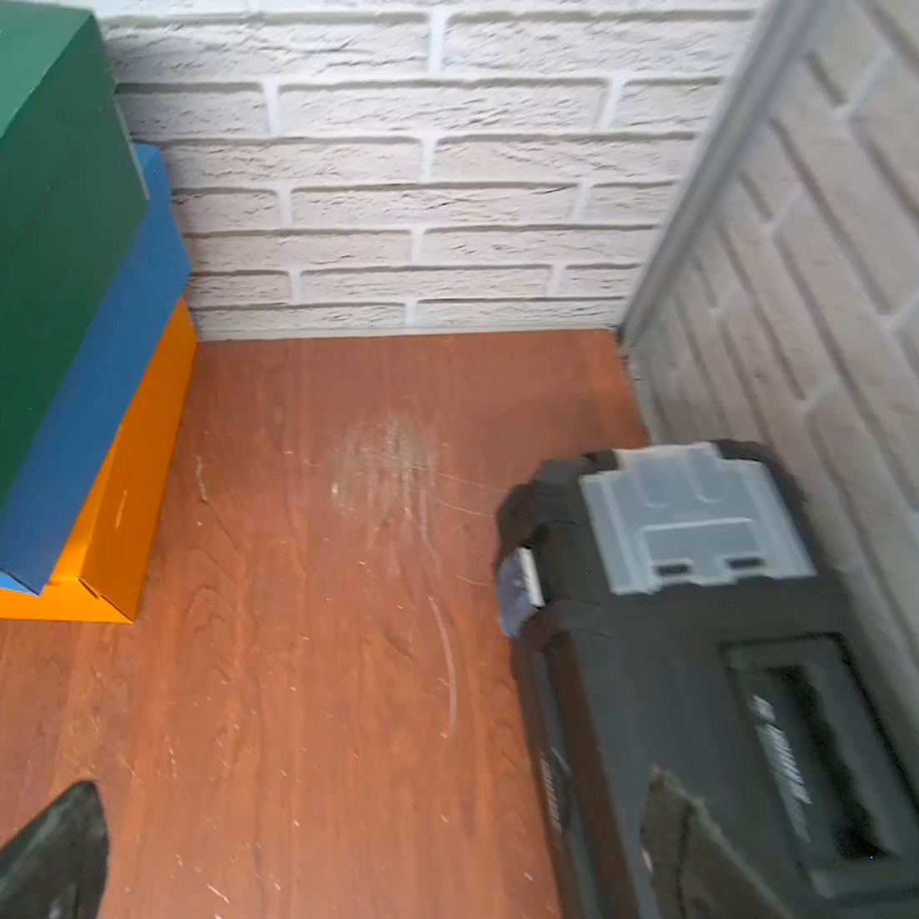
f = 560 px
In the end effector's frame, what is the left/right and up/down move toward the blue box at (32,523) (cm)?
24.4 centimeters left; 9.9 centimeters down
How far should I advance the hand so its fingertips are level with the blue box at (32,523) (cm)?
26.9 centimeters
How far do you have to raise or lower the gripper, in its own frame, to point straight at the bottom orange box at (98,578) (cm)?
17.2 centimeters down
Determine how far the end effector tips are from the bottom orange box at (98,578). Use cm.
43.0 centimeters
